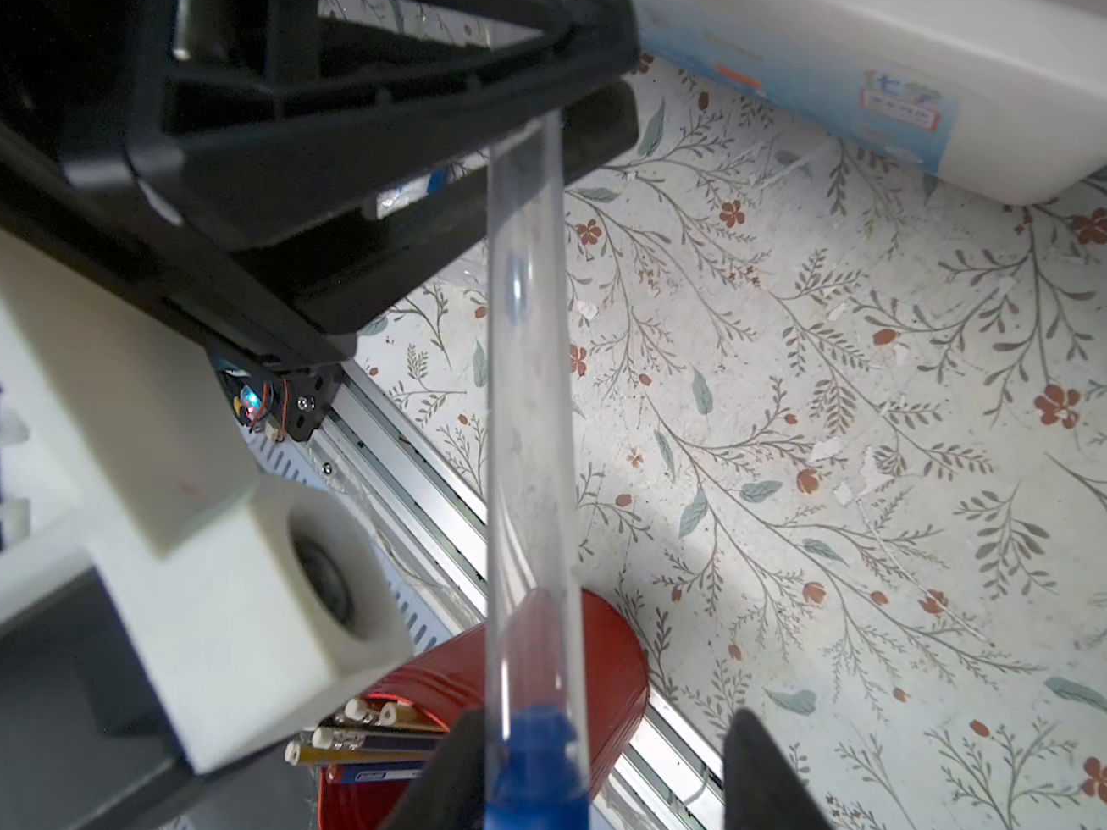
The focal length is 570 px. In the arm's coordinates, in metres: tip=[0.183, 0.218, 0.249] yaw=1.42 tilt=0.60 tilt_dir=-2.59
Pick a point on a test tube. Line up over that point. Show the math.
Test tube: pixel (534, 824)
Spot straight below the gripper: (604, 740)
Gap right in the picture ≈ -0.003 m
Gap up in the picture ≈ -0.001 m
Picture right, in the arm's axes = (cos(yaw), sin(yaw)) = (cos(1.42), sin(1.42)) = (0.150, 0.989)
Picture up, in the arm's axes = (-sin(yaw), cos(yaw)) = (-0.989, 0.150)
Move = gap right × picture right + gap up × picture up = -0.003 × (0.150, 0.989) + (-0.001) × (-0.989, 0.150) = (0.001, -0.003) m
New position = tip + move = (0.183, 0.218) + (0.001, -0.003) = (0.184, 0.215) m
Length of the move = √(0.001² + (-0.003)²) = 0.003 m
Lined up already (within 0.02 m)? 0.003 < 0.02, so yes
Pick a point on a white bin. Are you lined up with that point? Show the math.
White bin: pixel (1009, 52)
Spot straight below the gripper: (604, 740)
Gap right in the picture ≈ 0.068 m
Gap up in the picture ≈ 0.125 m
Picture right, in the arm's axes = (cos(yaw), sin(yaw)) = (cos(1.42), sin(1.42)) = (0.150, 0.989)
Picture up, in the arm's axes = (-sin(yaw), cos(yaw)) = (-0.989, 0.150)
Move = gap right × picture right + gap up × picture up = 0.068 × (0.150, 0.989) + 0.125 × (-0.989, 0.150) = (-0.113, 0.086) m
New position = tip + move = (0.183, 0.218) + (-0.113, 0.086) = (0.070, 0.304) m
Length of the move = √((-0.113)² + 0.086²) = 0.142 m
Lined up (within 0.02 m)? 0.142 ≥ 0.02, so no
